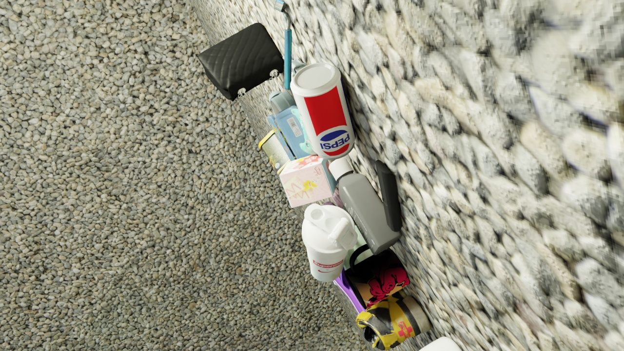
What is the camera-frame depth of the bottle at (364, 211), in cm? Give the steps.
Edges: (342, 157), (388, 248)
Physical span across the line of sight ~ 17.7 cm
Apparent span = sqrt((388 - 342)**2 + (248 - 157)**2) = 102 px
Focal length ~ 450 px
Depth = focal length * physical span / apparent span = 450 * 17.7 / 102 = 78.1 cm
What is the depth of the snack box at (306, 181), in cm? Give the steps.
Edges: (285, 193), (333, 177)
Physical span across the line of sight ~ 10.6 cm
Apparent span = sqrt((333 - 285)**2 + (193 - 177)**2) = 51 px
Depth = focal length * physical span / apparent span = 450 * 10.6 / 51 = 93.5 cm
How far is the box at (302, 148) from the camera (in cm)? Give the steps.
Edges: (285, 109), (332, 191)
Physical span across the line of sight ~ 21.5 cm
Apparent span = sqrt((332 - 285)**2 + (191 - 109)**2) = 95 px
Depth = focal length * physical span / apparent span = 450 * 21.5 / 95 = 101.8 cm
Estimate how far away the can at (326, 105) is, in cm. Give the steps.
Edges: (312, 64), (334, 159)
Physical span across the line of sight ~ 14.0 cm
Apparent span = sqrt((334 - 312)**2 + (159 - 64)**2) = 98 px
Depth = focal length * physical span / apparent span = 450 * 14.0 / 98 = 64.3 cm
